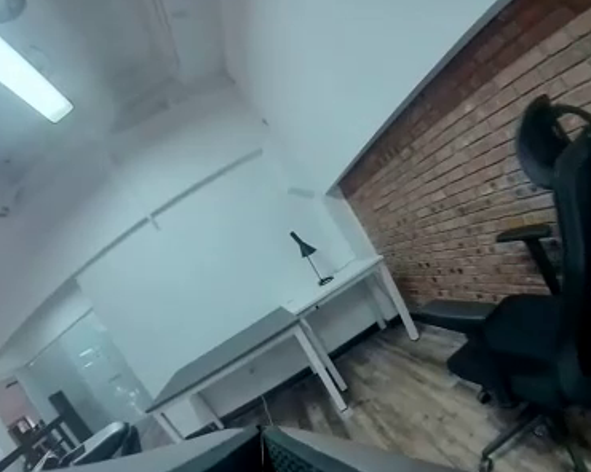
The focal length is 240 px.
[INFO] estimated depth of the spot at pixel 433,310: 62.4 centimeters
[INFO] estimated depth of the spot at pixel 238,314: 190.1 centimeters
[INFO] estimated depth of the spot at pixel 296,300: 181.7 centimeters
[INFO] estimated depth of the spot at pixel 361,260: 188.4 centimeters
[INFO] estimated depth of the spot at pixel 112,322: 169.7 centimeters
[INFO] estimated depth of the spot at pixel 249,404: 171.0 centimeters
